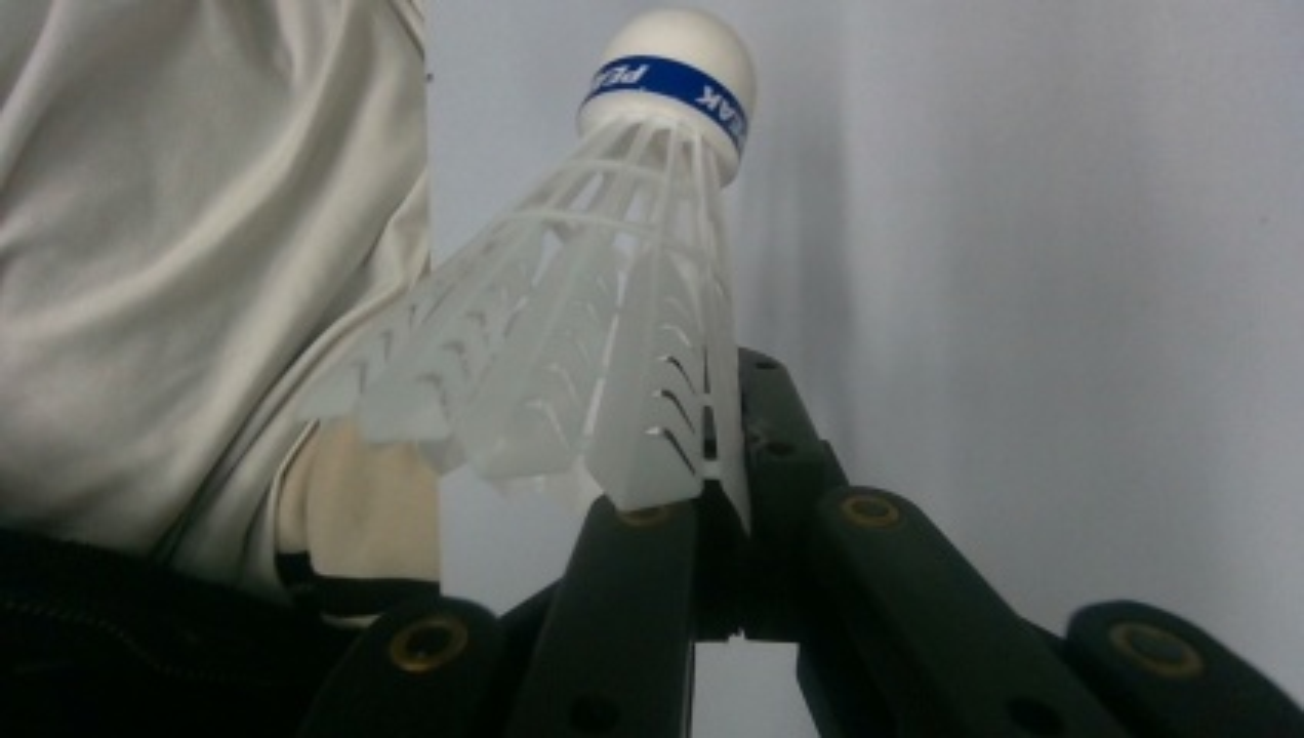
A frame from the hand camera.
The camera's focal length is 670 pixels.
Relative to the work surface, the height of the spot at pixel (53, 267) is 0.02 m.
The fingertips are 0.07 m off the work surface.
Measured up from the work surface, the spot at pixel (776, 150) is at 0.00 m.
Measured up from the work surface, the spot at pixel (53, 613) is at 0.02 m.
